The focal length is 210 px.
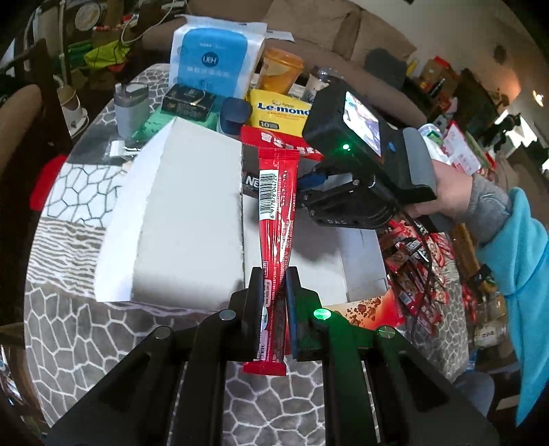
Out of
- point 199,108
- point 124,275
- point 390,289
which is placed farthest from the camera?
point 199,108

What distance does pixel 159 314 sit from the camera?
179mm

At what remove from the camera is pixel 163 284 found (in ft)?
0.361

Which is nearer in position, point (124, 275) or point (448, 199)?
point (124, 275)

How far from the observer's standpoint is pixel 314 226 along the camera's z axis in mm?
291

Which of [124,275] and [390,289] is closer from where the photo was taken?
[124,275]

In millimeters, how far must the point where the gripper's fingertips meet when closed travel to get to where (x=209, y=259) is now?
45

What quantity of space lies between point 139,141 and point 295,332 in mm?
312

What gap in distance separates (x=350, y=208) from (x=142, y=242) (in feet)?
0.550

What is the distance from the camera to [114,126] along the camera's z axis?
0.263m

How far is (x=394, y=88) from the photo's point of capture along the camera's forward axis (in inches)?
45.58

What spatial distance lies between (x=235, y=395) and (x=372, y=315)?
161 millimetres

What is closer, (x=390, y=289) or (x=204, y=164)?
(x=204, y=164)

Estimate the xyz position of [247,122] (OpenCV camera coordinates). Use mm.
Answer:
(-35, -134, 264)

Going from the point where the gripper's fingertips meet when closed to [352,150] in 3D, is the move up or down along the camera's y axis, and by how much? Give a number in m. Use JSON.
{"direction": "up", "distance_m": 0.083}

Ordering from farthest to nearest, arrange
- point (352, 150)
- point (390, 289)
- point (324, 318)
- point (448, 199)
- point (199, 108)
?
point (199, 108)
point (390, 289)
point (448, 199)
point (352, 150)
point (324, 318)

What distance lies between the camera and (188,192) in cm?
15.1

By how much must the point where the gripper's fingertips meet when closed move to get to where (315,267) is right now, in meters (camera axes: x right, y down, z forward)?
(0.055, 0.025, 0.133)

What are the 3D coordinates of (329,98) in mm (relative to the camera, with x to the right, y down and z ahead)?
(44, -96, 142)

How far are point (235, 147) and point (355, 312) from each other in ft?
0.657

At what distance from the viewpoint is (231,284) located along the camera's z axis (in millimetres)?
139

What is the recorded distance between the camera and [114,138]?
9.95 inches

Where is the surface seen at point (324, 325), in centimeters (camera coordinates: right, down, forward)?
(2.0, 3.9, 7.2)

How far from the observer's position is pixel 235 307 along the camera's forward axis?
0.088 meters

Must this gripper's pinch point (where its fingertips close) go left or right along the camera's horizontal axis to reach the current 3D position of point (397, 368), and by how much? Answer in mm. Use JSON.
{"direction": "right", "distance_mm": 40}

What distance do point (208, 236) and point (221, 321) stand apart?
81 mm

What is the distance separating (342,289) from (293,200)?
0.187 metres
